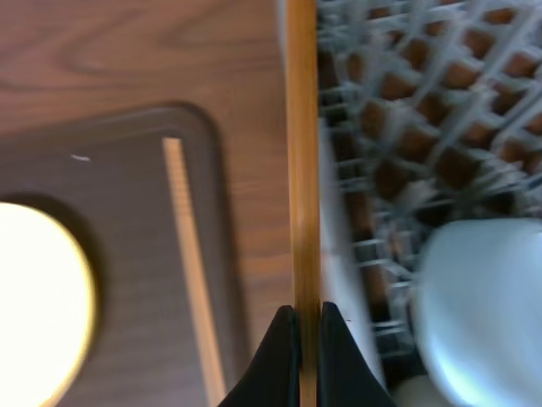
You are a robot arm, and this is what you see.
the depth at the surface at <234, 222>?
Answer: 31.1 centimeters
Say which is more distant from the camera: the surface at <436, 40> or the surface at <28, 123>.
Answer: The surface at <28, 123>
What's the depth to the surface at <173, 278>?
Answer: 30.5 centimeters
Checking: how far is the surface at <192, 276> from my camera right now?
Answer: 30.3 centimeters
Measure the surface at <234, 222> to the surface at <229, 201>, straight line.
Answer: 1.8 centimeters
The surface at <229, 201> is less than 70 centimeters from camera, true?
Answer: Yes
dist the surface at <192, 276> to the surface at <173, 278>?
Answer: 1.6 centimeters
